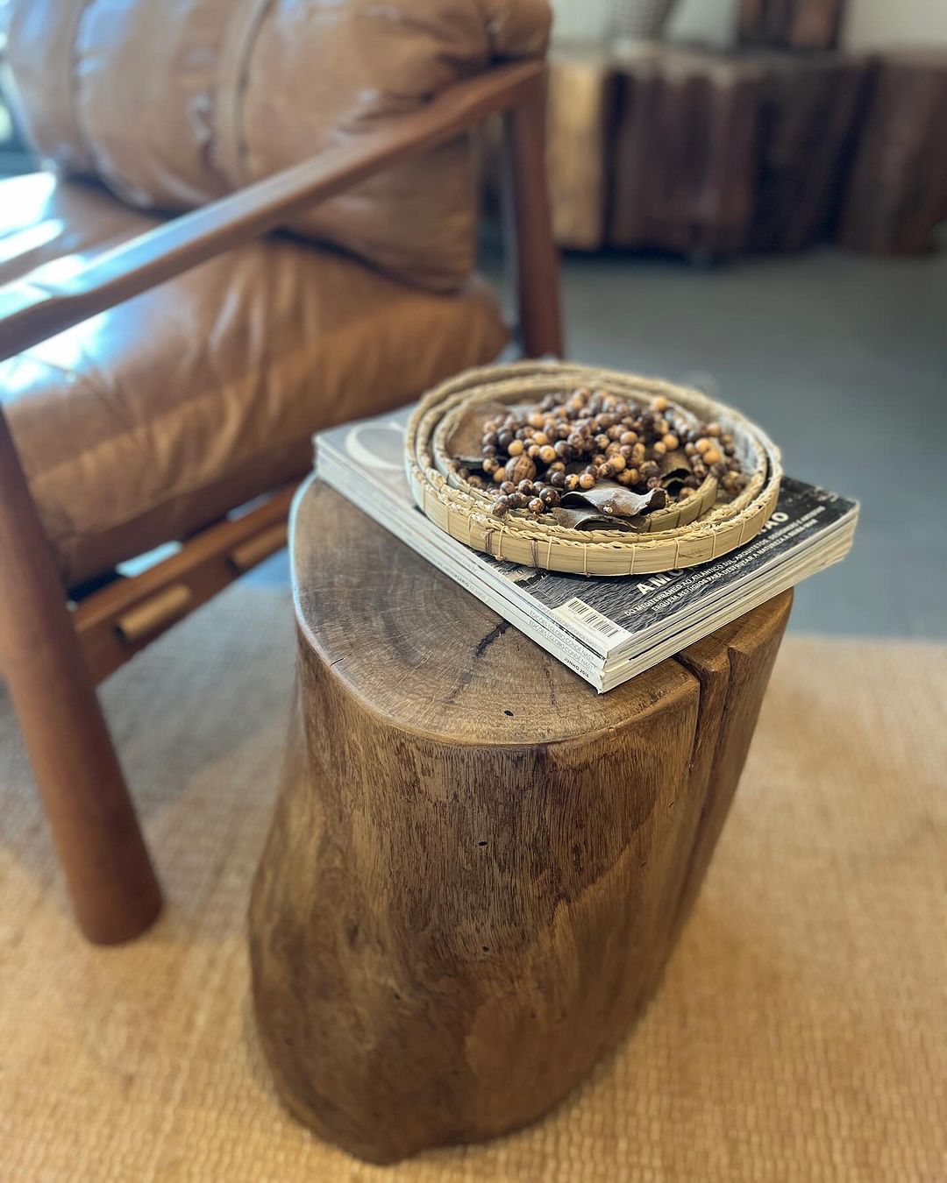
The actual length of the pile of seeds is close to 17.6 cm.
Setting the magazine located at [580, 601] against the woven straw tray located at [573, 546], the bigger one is the magazine.
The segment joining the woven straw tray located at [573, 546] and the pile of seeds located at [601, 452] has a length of 9.5 cm.
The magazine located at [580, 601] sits 75.3 cm from the camera.
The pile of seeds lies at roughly 83.0 cm from the camera.
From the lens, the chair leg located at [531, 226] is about 133.1 cm away.
